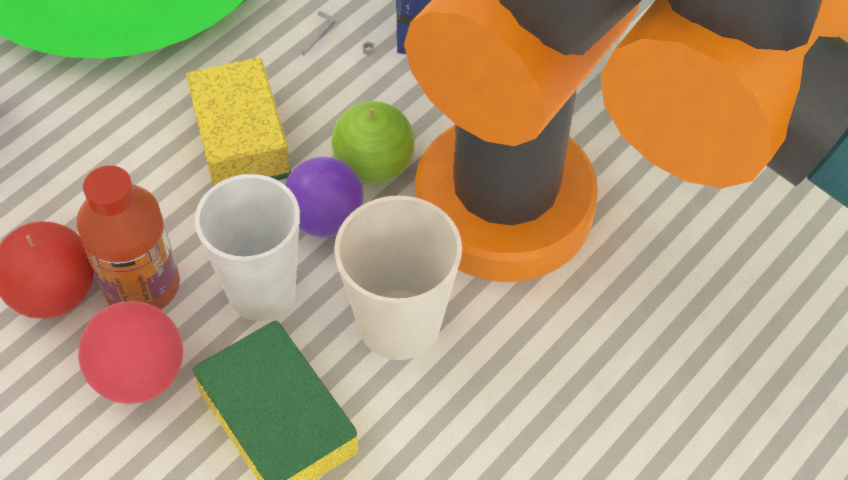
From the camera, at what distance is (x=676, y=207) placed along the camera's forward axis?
3.025 feet

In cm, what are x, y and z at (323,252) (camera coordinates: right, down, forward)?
(-7.2, 0.9, 89.8)

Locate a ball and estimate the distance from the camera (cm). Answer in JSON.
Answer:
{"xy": [130, 352], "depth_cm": 78.2}

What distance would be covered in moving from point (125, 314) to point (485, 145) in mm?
253

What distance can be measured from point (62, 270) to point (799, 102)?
1.572 ft

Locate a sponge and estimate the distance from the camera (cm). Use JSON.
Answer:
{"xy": [239, 121], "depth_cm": 91.3}

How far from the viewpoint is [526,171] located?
0.820 metres

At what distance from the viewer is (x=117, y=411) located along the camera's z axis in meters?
0.828

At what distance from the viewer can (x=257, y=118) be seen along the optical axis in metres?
0.914

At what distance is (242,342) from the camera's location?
32.31 inches

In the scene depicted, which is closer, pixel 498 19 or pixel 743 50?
pixel 743 50

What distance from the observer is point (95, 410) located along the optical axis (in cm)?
82.9

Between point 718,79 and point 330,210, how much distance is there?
330 mm

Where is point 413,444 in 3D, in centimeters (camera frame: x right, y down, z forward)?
(-0.7, 13.3, 81.7)

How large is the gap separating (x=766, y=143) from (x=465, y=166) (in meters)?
0.259

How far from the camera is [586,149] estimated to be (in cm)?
95.1

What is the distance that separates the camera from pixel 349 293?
79.1cm

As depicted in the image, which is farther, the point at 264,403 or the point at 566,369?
the point at 566,369

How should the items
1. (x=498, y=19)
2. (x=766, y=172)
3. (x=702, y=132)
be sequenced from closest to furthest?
1. (x=702, y=132)
2. (x=498, y=19)
3. (x=766, y=172)
